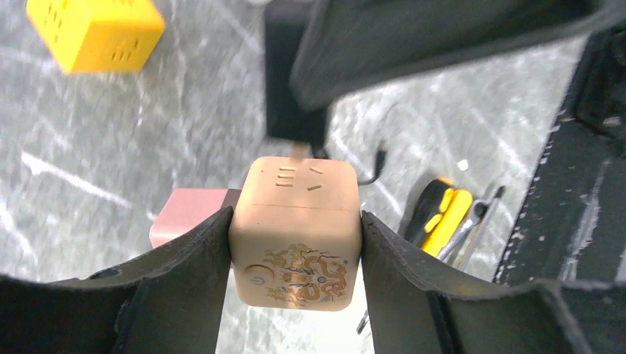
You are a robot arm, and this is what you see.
> After a horizontal flip of the picture, would the beige socket cube at [294, 234] sit further to the right or left than the yellow cube at [100, 33]?
Left
> If the robot shifts sideways to the camera's left, does it go away from or toward the yellow cube at [100, 33]?
Toward
> To slide the pink charger to the nearest side edge of the photo, which way should it move, right or left?
Left
> Going to the beige socket cube at [294, 234] after the pink charger, would the gripper head right or left?
Right
> Under the rule 'ignore the yellow cube at [100, 33] unless it is the farther of it and the beige socket cube at [294, 234] from the lens', is the yellow cube at [100, 33] ignored?
No
